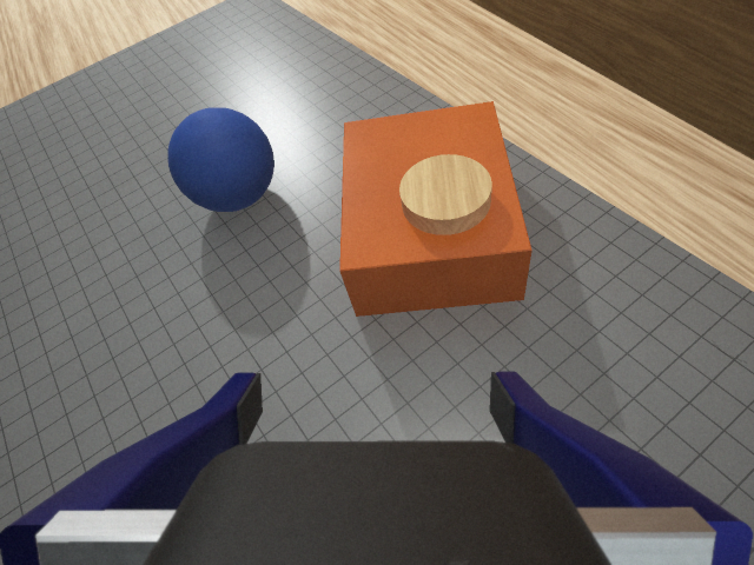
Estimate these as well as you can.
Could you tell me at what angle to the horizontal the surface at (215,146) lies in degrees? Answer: 38 degrees
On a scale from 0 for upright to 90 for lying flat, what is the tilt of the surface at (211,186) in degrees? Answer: 13 degrees
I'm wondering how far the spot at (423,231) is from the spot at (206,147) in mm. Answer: 121 mm
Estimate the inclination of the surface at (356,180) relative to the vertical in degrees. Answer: 90 degrees
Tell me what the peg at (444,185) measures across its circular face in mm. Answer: 40 mm
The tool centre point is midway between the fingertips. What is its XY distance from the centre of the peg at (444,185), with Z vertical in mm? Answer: 107 mm
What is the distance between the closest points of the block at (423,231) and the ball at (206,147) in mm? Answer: 43 mm
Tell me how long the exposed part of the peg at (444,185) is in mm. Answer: 10 mm
